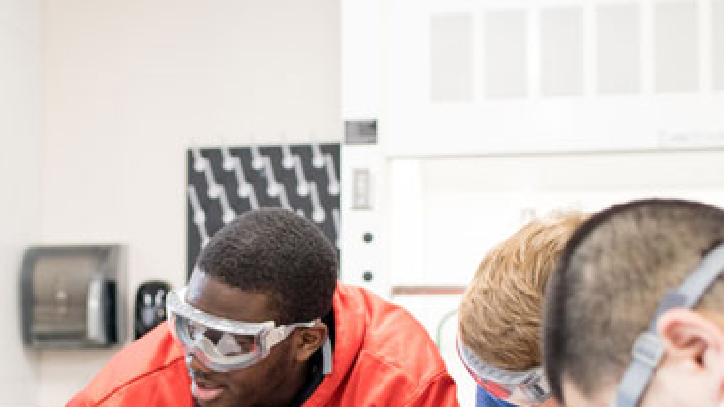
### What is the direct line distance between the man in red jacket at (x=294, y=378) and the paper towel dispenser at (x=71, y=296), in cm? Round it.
about 178 cm

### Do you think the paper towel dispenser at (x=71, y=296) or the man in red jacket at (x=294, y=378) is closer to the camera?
the man in red jacket

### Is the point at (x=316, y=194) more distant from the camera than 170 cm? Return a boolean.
true

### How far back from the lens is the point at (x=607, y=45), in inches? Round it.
about 122 in

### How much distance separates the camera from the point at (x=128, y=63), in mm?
about 3943 mm

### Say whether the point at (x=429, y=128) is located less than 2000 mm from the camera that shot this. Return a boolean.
false

